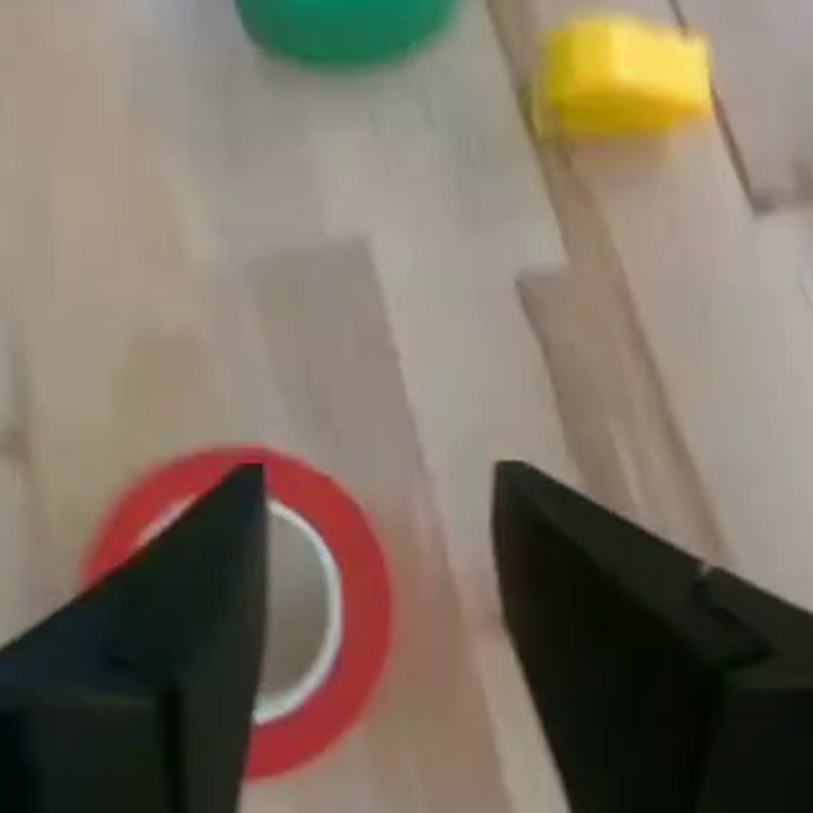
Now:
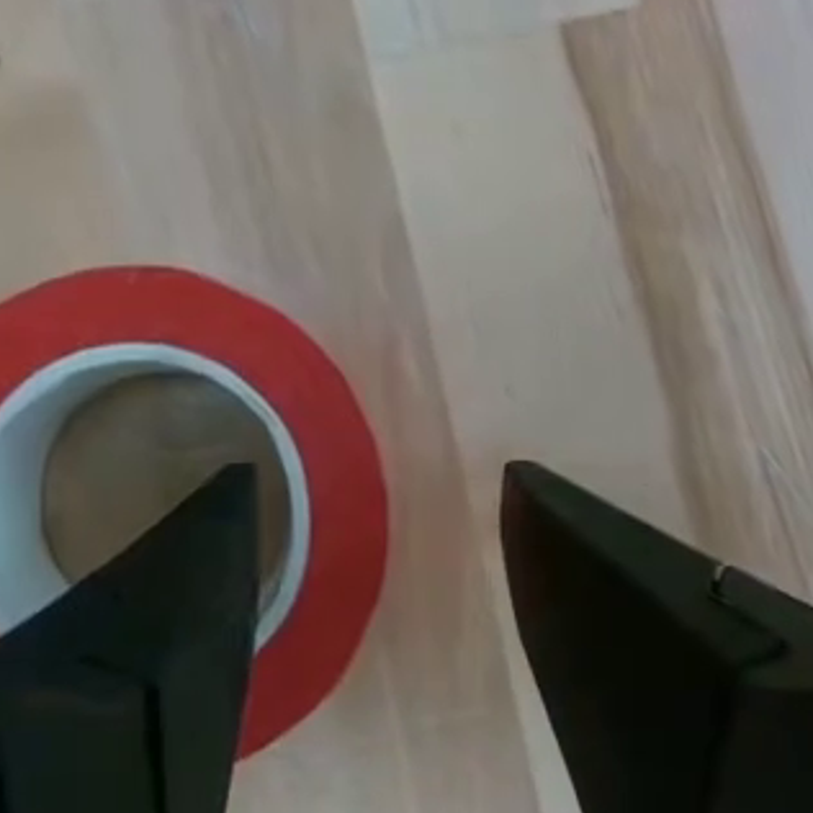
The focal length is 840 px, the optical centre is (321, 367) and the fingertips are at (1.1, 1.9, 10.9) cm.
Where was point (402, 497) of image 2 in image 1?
[405, 612]
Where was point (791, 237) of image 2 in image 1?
[684, 420]
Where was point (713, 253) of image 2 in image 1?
[630, 432]
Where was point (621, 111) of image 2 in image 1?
[561, 339]
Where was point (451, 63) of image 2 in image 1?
[443, 308]
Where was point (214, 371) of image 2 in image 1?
[288, 517]
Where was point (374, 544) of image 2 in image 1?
[380, 643]
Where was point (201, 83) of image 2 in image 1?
[278, 328]
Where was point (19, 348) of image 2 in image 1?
[165, 502]
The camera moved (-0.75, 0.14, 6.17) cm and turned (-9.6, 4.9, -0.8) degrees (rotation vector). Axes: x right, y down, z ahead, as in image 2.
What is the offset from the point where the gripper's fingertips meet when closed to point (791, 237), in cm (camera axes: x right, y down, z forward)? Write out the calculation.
In image 1: (684, 420)
Lens distortion: small
With the camera's turn undone = (684, 420) rotated by (9.6, -4.9, 0.8) degrees = (603, 284)
Disparity in x = 603 − 791 = -188 px
Pixels from centre = 603 − 321 = 282 px
Depth = (focal length × move right − pixels from centre × move ahead) / disparity = (840 × (-0.75) − 282 × 6.17) / (-188) = (-630 − 1739.94) / (-188) = -2369.94 / (-188) = 12.6 cm
Right of the camera = (x − centre x) × depth / focal length = (791 − 321) × 12.6 / 840 = 7.0 cm
Down from the camera = (y − centre y) × depth / focal length = (237 − 367) × 12.6 / 840 = -1.9 cm
From the fingertips = (right, down, depth) − fingertips = (7.0, -1.9, 12.6) − (1.1, 1.9, 10.9) = (5.9, -3.8, 1.7) cm
Would closing now pinch that exact spot? no
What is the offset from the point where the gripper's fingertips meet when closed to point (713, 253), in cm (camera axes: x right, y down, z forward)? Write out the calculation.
In image 1: (630, 432)
Lens distortion: small
With the camera's turn undone = (630, 432) rotated by (9.6, -4.9, 0.8) degrees = (551, 295)
Disparity in x = 551 − 713 = -162 px
Pixels from centre = 551 − 321 = 230 px
Depth = (focal length × move right − pixels from centre × move ahead) / disparity = (840 × (-0.75) − 230 × 6.17) / (-162) = (-630 − 1419.1) / (-162) = -2049.1 / (-162) = 12.6 cm
Right of the camera = (x − centre x) × depth / focal length = (713 − 321) × 12.6 / 840 = 5.9 cm
Down from the camera = (y − centre y) × depth / focal length = (253 − 367) × 12.6 / 840 = -1.7 cm
From the fingertips = (right, down, depth) − fingertips = (5.9, -1.7, 12.6) − (1.1, 1.9, 10.9) = (4.8, -3.6, 1.7) cm
Would closing now pinch that exact spot? no
